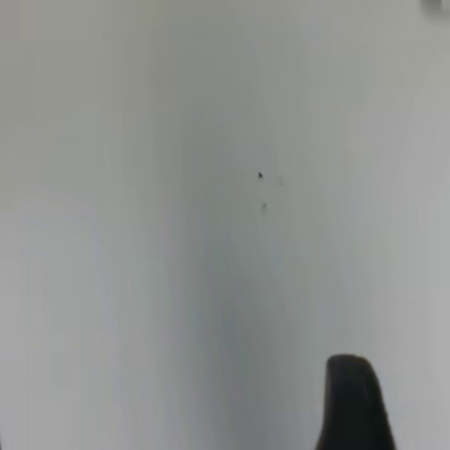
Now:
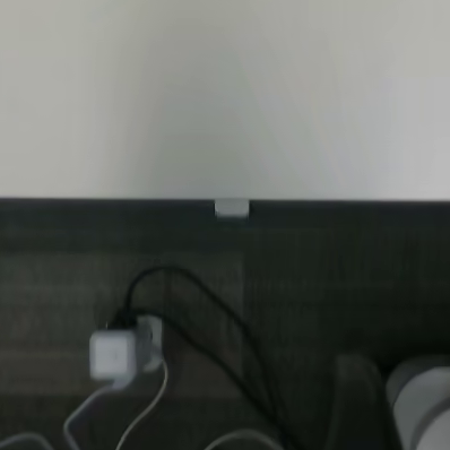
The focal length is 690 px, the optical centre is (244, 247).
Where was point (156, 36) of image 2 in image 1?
[182, 365]
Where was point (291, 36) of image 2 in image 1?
[303, 356]
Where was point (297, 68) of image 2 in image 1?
[313, 385]
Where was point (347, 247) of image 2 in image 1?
hidden
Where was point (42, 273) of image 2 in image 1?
hidden
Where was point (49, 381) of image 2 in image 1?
out of view
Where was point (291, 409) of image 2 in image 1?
out of view
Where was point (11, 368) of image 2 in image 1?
out of view
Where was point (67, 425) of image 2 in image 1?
out of view
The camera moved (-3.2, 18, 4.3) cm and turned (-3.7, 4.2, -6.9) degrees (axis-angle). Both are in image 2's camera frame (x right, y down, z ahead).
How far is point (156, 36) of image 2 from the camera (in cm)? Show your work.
Match in image 1: (182, 365)
Lens distortion: small
Without the rotation = (182, 365) rotated by (3.7, -4.2, 6.9) degrees = (120, 309)
Parallax in y = 309 - 36 = 273 px
Pixels from centre = 309 - 247 = 62 px
Depth = (focal length · move down - pixels from centre · move ahead) / parallax = (690 · 18 - 62 · 4.3) / 273 = (12420 - 266.6) / 273 = 12153.4 / 273 = 44.5 cm
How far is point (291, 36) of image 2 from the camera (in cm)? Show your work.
Match in image 1: (303, 356)
Lens distortion: small
Without the rotation = (303, 356) rotated by (3.7, -4.2, 6.9) degrees = (241, 314)
Parallax in y = 314 - 36 = 278 px
Pixels from centre = 314 - 247 = 67 px
Depth = (focal length · move down - pixels from centre · move ahead) / parallax = (690 · 18 - 67 · 4.3) / 278 = (12420 - 288.1) / 278 = 12131.9 / 278 = 43.6 cm
